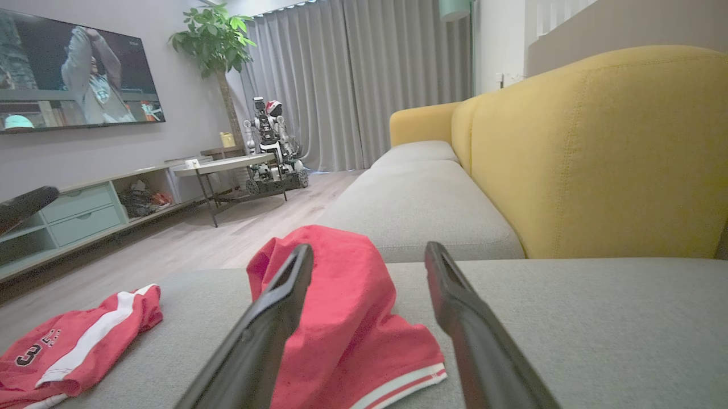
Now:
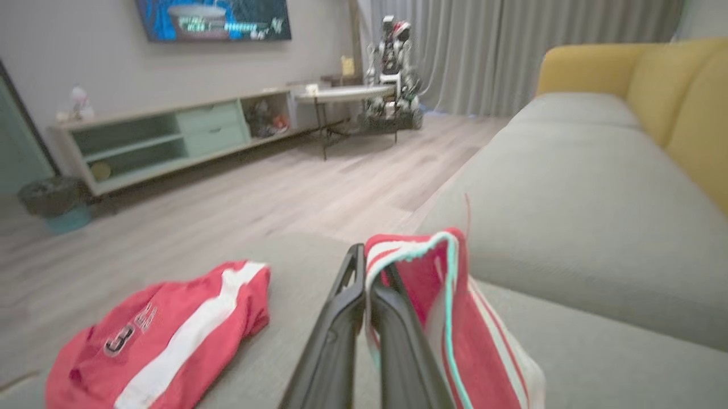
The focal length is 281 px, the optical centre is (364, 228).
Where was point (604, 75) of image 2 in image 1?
[433, 127]
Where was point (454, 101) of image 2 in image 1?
[333, 161]
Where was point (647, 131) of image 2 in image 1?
[461, 161]
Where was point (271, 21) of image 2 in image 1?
[141, 107]
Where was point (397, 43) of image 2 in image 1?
[270, 118]
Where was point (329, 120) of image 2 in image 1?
[216, 190]
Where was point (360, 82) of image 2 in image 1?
[243, 153]
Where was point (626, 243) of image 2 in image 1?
[419, 223]
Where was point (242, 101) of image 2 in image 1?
[115, 182]
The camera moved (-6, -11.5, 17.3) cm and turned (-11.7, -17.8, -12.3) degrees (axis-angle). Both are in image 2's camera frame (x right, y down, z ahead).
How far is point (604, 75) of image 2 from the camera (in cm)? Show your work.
Same point in image 1: (433, 127)
Lens distortion: too large to triangulate
Depth ~ 191.3 cm
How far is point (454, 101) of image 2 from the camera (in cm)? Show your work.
Same point in image 1: (333, 161)
Lens distortion: small
Without the rotation = (333, 161) rotated by (11.7, 17.8, 12.3) degrees = (445, 98)
Disparity in x = 445 - 454 = -9 px, too small to triangulate
Depth ~ 340.6 cm
